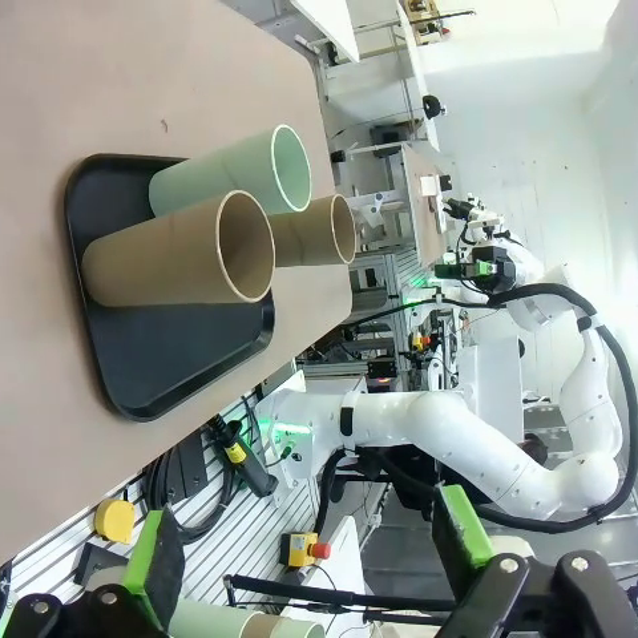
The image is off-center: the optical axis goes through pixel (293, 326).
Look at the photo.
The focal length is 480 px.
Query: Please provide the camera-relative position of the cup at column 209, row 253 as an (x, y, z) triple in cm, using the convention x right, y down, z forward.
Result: (-5.6, -4.8, 32.4)
